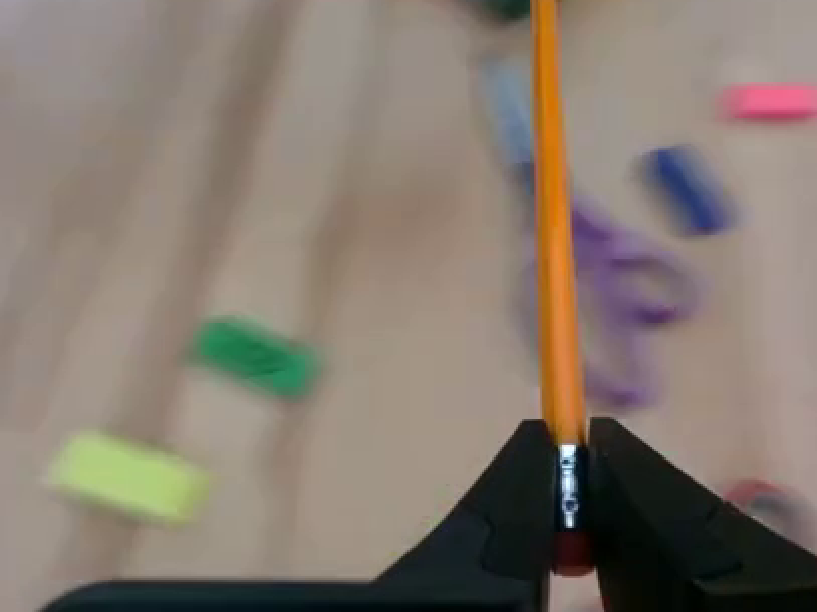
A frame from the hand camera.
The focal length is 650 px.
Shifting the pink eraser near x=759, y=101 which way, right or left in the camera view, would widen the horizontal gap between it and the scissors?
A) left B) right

B) right

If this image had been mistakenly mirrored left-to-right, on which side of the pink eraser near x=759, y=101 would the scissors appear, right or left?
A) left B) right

B) right

